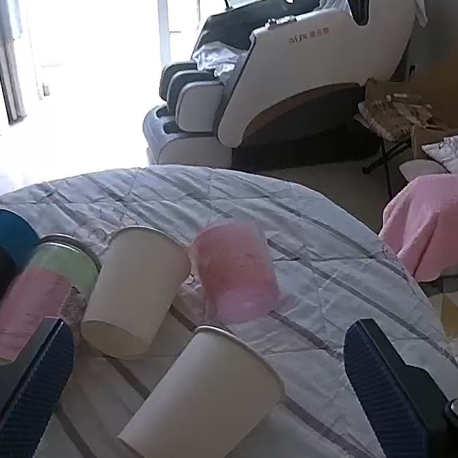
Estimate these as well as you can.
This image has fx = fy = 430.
Q: Across, is the translucent pink cup @ 232,257 bigger than 9 cm?
A: No
Q: The pink blanket — depth? In cm, please. Leave out the unit.
A: 73.6
Q: The translucent pink cup @ 232,257: how long? In cm, please. Leave out the unit.
A: 8.3
Q: What's the distance to the white paper cup @ 220,388 from the camera position? In cm, please. Leave out the unit.
A: 21.9
